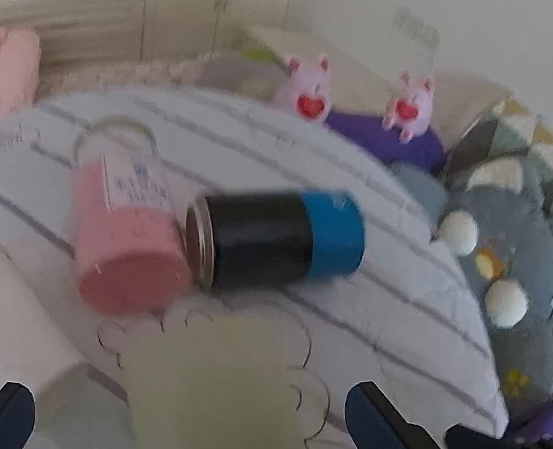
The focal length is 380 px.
<question>I'm wondering how far the spot at pixel column 273, row 84 is from the pink cup at column 126, row 236. (in cm)</question>
<answer>106.5</answer>
<question>Point to the striped round tabletop, then give the depth in cm.</question>
<answer>column 396, row 316, 27.9 cm</answer>
<question>Check whether the camera can see a pale green cup. Return a boolean.</question>
<answer>true</answer>
